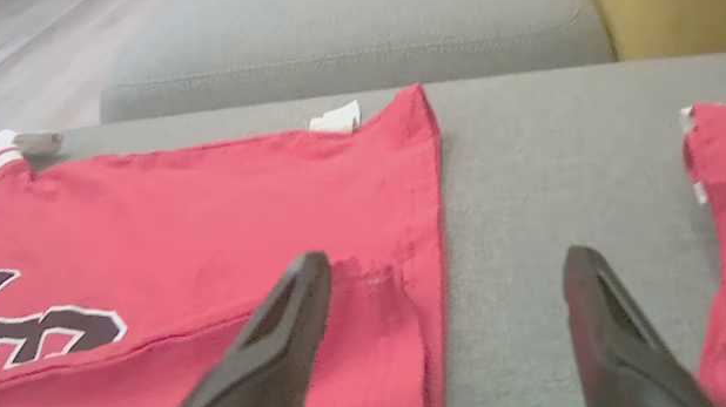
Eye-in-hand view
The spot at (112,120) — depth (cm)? Its depth is about 66.3 cm.
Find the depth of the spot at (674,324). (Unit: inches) The depth is 7.9 in.
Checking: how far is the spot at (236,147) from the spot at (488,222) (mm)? 168 mm
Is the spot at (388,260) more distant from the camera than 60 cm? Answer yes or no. No
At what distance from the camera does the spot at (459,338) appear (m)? I'd estimate 0.217 m.
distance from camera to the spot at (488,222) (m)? Somewhere near 0.264 m.
